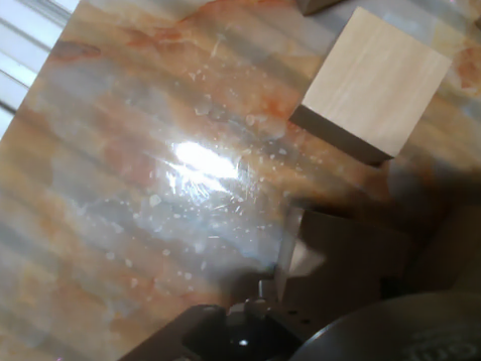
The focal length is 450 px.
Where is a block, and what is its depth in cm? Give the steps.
Location: (374, 85)
Endpoints: (337, 147), (404, 33)
Size in pixels = √((404 - 337)² + (147 - 33)²) = 132 px
Actual size ≈ 7.5 cm
Depth = focal length × actual size / size in pixels = 450 × 7.5 / 132 = 25.6 cm
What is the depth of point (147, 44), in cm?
29.7
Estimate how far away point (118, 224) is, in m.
0.294
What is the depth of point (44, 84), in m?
0.296
